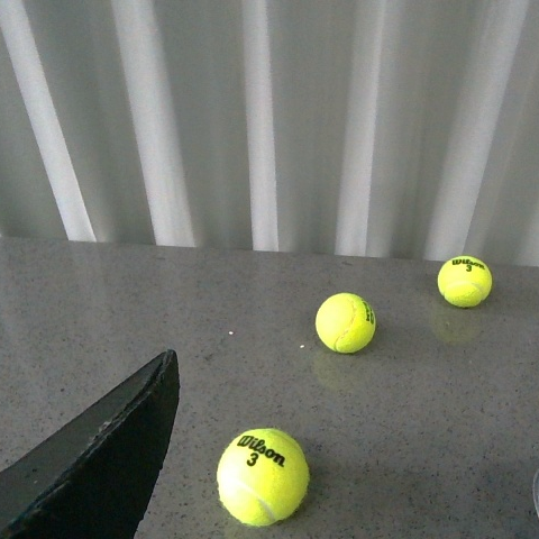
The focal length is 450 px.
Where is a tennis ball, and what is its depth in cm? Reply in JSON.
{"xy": [264, 476], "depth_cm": 31.1}
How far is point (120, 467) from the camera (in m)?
0.076
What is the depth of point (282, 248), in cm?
71.3
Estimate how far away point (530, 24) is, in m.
0.532
